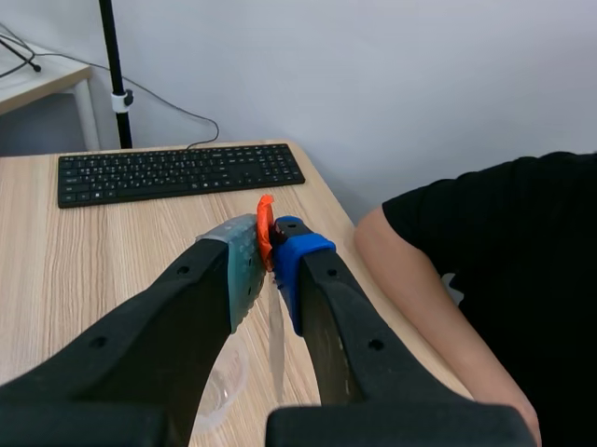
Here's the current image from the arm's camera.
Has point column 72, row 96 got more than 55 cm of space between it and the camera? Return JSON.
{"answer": true}

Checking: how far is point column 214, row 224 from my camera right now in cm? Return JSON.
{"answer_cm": 59.0}

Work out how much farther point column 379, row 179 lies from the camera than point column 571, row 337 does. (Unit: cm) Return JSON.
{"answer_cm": 34.8}

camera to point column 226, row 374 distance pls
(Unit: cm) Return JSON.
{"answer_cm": 42.2}

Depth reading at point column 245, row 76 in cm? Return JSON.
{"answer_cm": 75.0}

